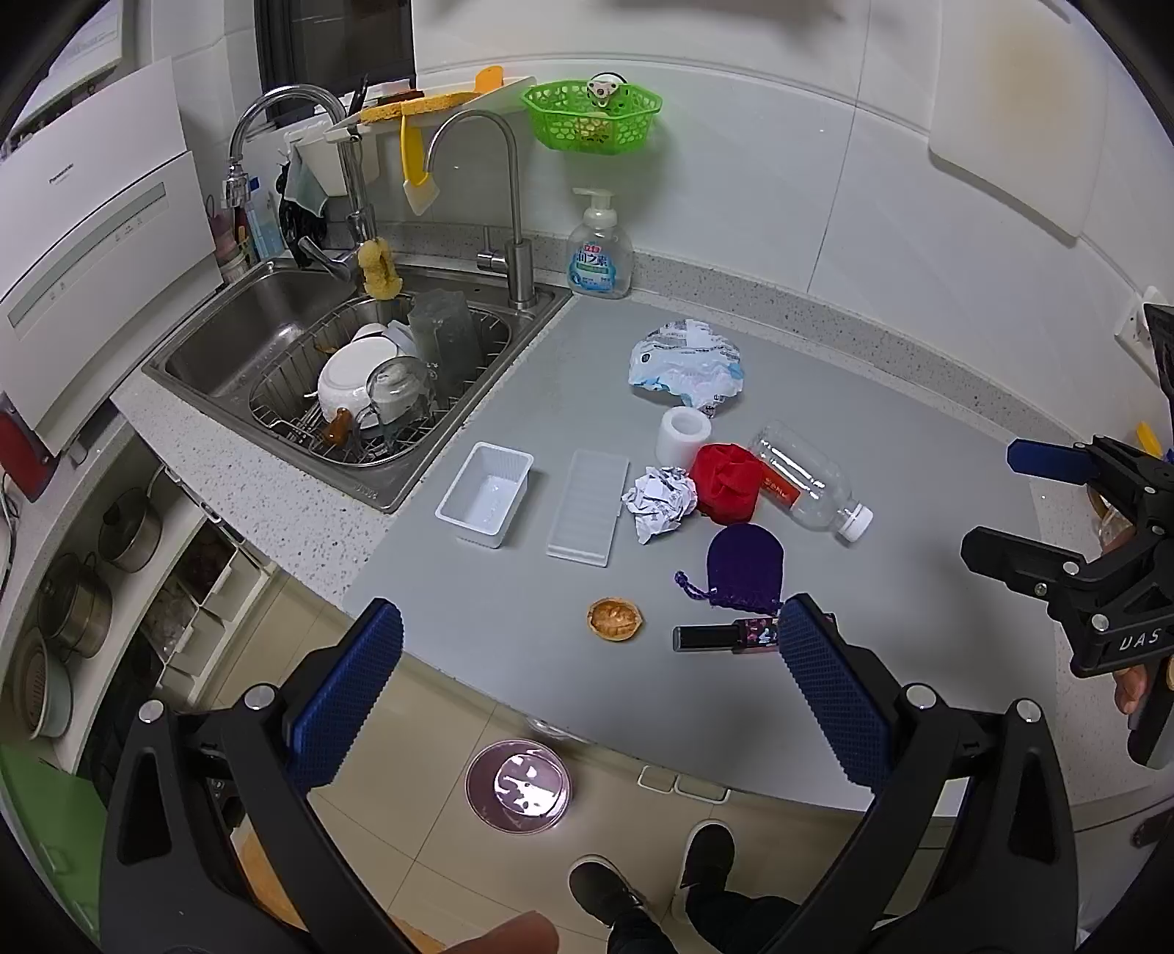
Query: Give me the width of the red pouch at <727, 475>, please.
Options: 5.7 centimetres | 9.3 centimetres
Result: 5.7 centimetres
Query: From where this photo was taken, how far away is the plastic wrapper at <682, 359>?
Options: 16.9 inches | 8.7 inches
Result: 16.9 inches
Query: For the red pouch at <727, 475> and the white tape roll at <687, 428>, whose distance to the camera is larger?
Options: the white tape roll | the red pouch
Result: the white tape roll
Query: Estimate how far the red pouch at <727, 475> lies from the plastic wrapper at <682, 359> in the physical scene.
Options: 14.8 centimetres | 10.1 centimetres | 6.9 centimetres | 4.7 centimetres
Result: 14.8 centimetres
